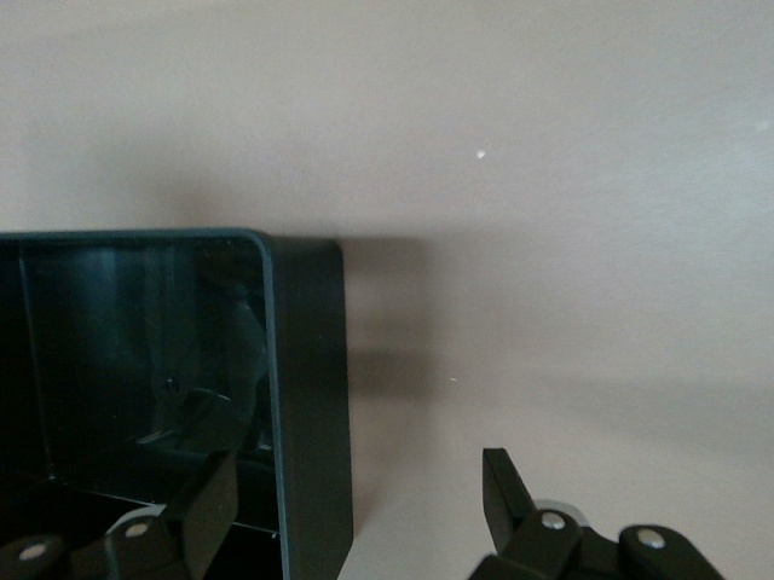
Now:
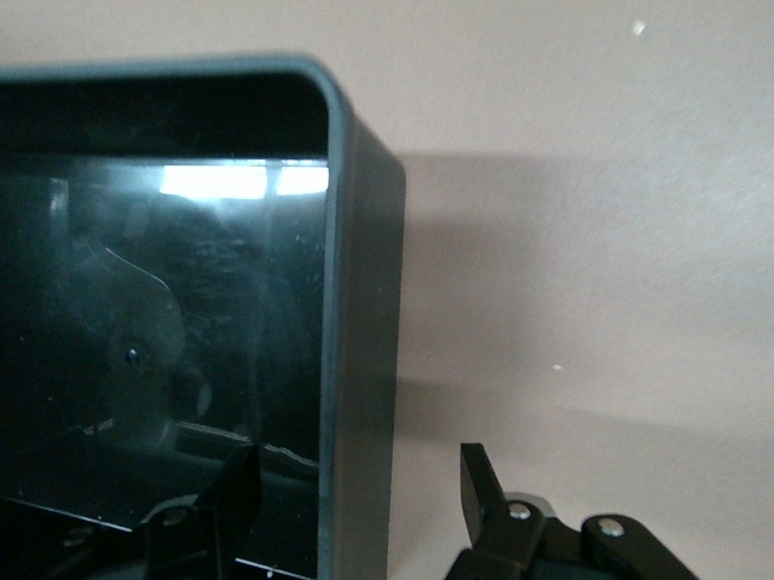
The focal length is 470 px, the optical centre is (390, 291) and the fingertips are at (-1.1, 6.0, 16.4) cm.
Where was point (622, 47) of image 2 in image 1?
[471, 167]
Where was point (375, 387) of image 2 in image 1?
[322, 395]
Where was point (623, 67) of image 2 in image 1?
[474, 179]
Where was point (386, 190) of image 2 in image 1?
[319, 276]
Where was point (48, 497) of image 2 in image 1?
[116, 488]
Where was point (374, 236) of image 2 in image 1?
[310, 307]
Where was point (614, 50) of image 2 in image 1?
[467, 168]
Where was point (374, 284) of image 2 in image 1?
[311, 334]
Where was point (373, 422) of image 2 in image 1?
[324, 417]
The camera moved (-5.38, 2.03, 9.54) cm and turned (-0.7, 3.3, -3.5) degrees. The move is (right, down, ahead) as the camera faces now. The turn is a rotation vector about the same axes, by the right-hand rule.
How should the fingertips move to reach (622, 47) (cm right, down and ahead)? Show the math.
In image 1: (471, 167)
Lens distortion: small
With the camera's turn undone = (471, 167) rotated by (0.7, -3.3, 3.5) degrees = (451, 166)
Parallax in x = 451 - 622 = -171 px
Pixels from centre = 451 - 390 = 61 px
Depth = (focal length * move right - pixels from centre * move ahead) / parallax = (470 * (-5.38) - 61 * 9.54) / (-171) = (-2528.6 - 581.94) / (-171) = -3110.54 / (-171) = 18.2 cm
Right of the camera: about 9.1 cm
Down from the camera: about -9.6 cm
Offset = (right, down, depth) - fingertips = (9.1, -9.6, 18.2) - (-1.1, 6.0, 16.4) = (10.2, -15.6, 1.8) cm
Between the fingers? no
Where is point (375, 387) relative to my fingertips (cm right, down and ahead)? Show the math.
In image 1: (322, 395)
Lens distortion: small
With the camera's turn undone = (322, 395) rotated by (0.7, -3.3, 3.5) degrees = (288, 385)
Parallax in x = 288 - 375 = -87 px
Pixels from centre = 288 - 390 = -102 px
Depth = (focal length * move right - pixels from centre * move ahead) / parallax = (470 * (-5.38) - (-102) * 9.54) / (-87) = (-2528.6 - (-973.08)) / (-87) = -1555.52 / (-87) = 17.9 cm
Right of the camera = (x - centre x) * depth / focal length = (375 - 390) * 17.9 / 470 = -0.6 cm
Down from the camera = (y - centre y) * depth / focal length = (387 - 291) * 17.9 / 470 = 3.7 cm
Offset = (right, down, depth) - fingertips = (-0.6, 3.7, 17.9) - (-1.1, 6.0, 16.4) = (0.5, -2.3, 1.5) cm
Between the fingers? no
